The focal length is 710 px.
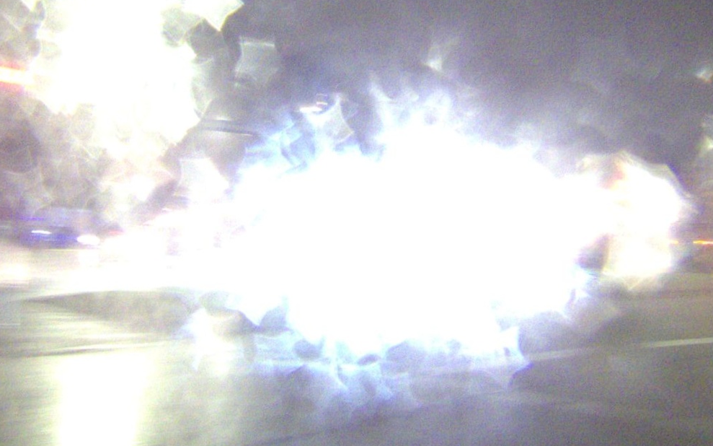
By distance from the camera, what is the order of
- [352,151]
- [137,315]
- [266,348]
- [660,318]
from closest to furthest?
[266,348] → [137,315] → [660,318] → [352,151]

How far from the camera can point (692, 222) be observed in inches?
2757

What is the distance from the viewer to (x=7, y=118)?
7.73 meters

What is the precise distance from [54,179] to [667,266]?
5822cm

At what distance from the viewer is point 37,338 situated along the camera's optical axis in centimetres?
780

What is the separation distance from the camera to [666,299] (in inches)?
553

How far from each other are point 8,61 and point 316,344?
4.62m

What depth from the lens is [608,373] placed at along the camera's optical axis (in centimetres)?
705

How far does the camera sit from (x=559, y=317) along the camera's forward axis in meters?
10.8

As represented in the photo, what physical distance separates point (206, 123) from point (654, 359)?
7654 mm

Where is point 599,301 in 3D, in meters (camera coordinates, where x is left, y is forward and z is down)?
(-4.13, 12.96, 1.30)

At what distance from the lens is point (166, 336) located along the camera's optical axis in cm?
824

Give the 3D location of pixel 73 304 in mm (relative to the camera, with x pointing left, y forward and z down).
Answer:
(4337, 10408, 1212)

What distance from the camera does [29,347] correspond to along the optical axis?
7291mm

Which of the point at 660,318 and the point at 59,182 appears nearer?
the point at 660,318

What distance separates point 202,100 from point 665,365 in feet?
26.4

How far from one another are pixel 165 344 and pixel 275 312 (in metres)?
2.31

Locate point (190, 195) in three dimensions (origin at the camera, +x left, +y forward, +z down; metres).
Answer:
(11.19, 46.63, -1.80)

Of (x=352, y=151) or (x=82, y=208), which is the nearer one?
(x=82, y=208)

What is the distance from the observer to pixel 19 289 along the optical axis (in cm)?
1310

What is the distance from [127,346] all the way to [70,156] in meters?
63.4

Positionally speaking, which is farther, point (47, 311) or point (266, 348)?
point (47, 311)

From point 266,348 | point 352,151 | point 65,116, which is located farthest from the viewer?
point 352,151
